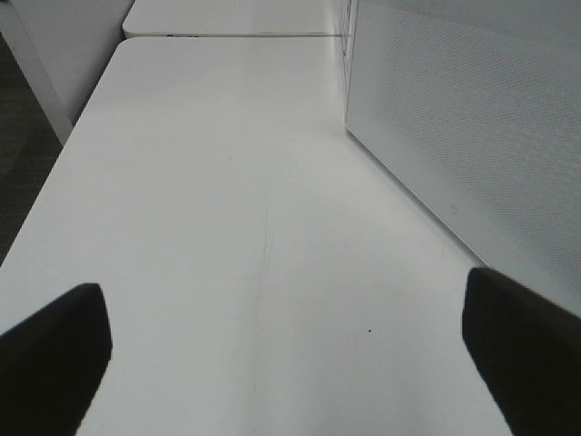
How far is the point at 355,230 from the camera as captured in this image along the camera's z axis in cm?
44.4

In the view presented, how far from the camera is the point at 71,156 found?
0.528 meters

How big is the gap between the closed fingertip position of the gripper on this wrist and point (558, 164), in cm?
25.6

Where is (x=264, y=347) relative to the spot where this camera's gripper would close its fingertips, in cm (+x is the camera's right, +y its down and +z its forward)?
(-2.0, 9.0, 24.6)

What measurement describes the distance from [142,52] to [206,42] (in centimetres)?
9.6

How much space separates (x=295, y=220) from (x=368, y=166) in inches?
4.38

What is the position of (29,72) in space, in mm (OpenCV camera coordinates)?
(-301, -146, 525)

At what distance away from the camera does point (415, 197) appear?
0.471 m

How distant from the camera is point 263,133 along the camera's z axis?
1.795 feet

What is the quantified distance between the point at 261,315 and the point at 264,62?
399 mm

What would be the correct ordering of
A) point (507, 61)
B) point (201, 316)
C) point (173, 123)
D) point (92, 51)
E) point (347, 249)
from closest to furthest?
point (507, 61) → point (201, 316) → point (347, 249) → point (173, 123) → point (92, 51)

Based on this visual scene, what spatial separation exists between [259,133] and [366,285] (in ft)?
0.785

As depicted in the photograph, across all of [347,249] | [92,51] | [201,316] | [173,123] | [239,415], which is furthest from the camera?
[92,51]

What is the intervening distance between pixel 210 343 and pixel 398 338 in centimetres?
15.5

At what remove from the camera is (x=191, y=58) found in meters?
0.663

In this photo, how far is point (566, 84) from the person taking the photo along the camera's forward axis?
272 mm

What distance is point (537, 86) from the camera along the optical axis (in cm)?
28.9

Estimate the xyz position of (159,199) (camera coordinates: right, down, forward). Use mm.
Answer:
(-138, 1, 479)

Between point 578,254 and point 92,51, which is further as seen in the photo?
point 92,51

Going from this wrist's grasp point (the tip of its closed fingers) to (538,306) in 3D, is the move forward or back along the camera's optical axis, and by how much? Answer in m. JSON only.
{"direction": "back", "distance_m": 0.025}

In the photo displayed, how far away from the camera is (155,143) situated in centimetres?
54.1

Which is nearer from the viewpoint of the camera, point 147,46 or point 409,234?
point 409,234

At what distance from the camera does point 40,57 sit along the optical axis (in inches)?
20.34

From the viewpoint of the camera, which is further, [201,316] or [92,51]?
[92,51]

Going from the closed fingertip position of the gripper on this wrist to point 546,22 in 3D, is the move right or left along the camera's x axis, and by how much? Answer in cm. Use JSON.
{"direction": "right", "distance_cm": 15.3}

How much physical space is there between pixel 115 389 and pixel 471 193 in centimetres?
32.9

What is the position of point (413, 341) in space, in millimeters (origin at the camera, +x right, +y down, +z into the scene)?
(101, 117, 367)
